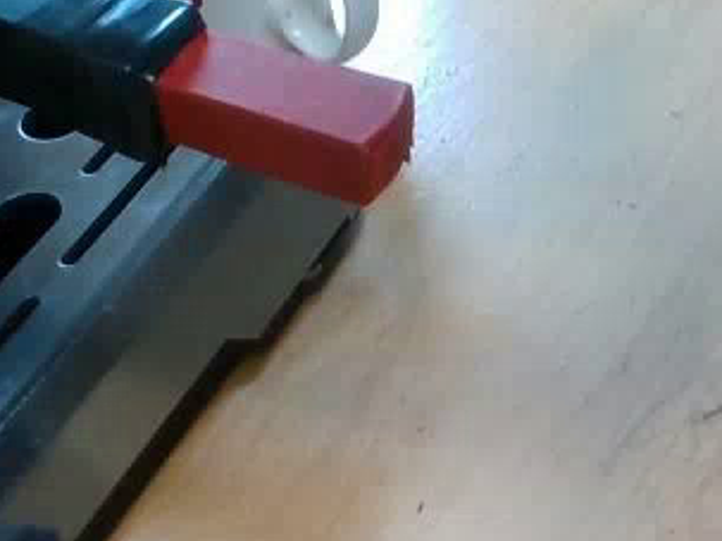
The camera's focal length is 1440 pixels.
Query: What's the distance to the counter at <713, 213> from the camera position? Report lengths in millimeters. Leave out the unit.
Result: 455
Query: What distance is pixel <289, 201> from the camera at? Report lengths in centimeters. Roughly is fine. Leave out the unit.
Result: 42
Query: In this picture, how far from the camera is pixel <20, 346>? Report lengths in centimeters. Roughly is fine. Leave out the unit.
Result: 37
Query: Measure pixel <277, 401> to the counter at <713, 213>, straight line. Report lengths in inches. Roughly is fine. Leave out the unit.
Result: 6
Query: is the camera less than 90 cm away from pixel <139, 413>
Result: Yes
